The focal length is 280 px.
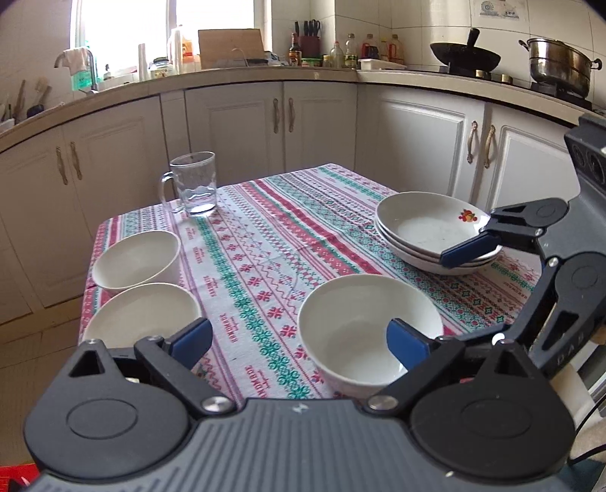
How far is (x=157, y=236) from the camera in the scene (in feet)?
1.03

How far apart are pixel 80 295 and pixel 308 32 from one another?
1744mm

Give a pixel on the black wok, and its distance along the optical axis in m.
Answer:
(464, 57), 0.729 m

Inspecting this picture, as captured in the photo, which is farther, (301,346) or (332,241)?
(332,241)

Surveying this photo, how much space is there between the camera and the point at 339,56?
1.18 meters

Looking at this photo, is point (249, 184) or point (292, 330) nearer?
point (292, 330)

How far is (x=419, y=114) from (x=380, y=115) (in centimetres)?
21.3

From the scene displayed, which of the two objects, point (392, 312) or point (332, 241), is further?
point (332, 241)

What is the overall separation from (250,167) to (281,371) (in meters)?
0.98

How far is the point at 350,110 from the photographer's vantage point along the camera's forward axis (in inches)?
45.34

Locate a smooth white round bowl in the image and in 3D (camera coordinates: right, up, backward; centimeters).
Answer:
(369, 333), at (6.0, -6.8, -23.4)

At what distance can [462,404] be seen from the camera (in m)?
0.05

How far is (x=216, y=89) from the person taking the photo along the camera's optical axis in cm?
84.7

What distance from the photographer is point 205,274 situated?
1.090 ft

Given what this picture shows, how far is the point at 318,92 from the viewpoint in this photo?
1036mm

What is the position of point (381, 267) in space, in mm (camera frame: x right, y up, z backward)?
(100, -15, -335)

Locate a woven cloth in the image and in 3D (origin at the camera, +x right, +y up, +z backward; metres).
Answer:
[265,242], at (-0.048, 0.017, -0.391)

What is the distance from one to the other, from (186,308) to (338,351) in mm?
134

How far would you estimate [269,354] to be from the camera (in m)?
0.24

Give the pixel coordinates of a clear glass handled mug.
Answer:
(193, 184)

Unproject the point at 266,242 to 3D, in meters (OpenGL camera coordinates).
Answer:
(-0.046, 0.017, -0.391)
